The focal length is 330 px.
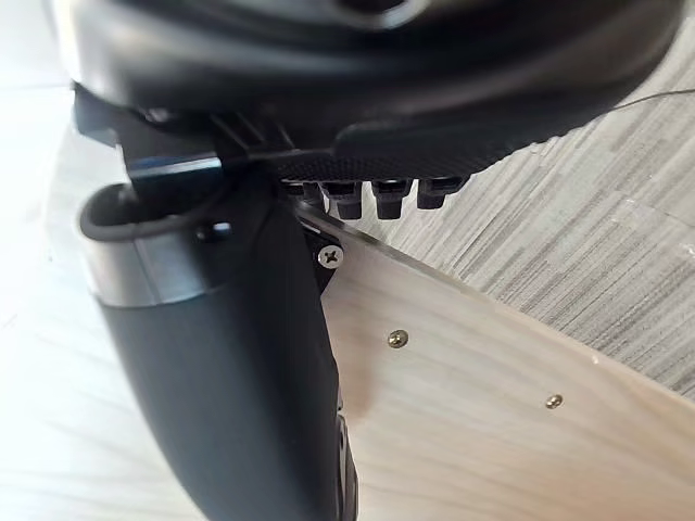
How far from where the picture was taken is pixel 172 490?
15.0cm

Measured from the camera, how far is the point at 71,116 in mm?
99

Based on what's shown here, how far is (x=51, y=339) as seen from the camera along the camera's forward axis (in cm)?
11.9

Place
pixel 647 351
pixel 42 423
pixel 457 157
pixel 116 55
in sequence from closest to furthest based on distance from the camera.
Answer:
1. pixel 116 55
2. pixel 457 157
3. pixel 42 423
4. pixel 647 351

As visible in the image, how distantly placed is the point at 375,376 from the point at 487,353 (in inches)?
2.06

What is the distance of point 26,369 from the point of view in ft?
0.398

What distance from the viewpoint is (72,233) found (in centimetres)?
10.8

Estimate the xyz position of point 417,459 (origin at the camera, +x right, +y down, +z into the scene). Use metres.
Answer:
(0.032, 0.099, 0.167)

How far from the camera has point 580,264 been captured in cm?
83.7

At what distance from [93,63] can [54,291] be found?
0.346 ft

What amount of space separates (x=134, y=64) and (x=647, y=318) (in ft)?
3.912

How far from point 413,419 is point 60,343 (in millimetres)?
149

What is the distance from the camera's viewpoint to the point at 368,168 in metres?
0.066

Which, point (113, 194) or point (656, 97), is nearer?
point (113, 194)

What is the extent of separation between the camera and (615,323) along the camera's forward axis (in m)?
0.900

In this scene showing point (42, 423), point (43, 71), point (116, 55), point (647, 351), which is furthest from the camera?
point (647, 351)

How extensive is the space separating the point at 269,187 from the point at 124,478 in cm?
16.2

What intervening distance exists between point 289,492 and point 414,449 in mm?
121

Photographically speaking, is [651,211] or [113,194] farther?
[651,211]

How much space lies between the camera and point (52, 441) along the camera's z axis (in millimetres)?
133

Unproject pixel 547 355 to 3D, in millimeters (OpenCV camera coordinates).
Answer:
(92, 43, 155)

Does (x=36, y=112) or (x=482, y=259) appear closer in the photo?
(x=36, y=112)

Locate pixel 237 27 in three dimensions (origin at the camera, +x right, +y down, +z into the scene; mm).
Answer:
(-14, -29, 39)
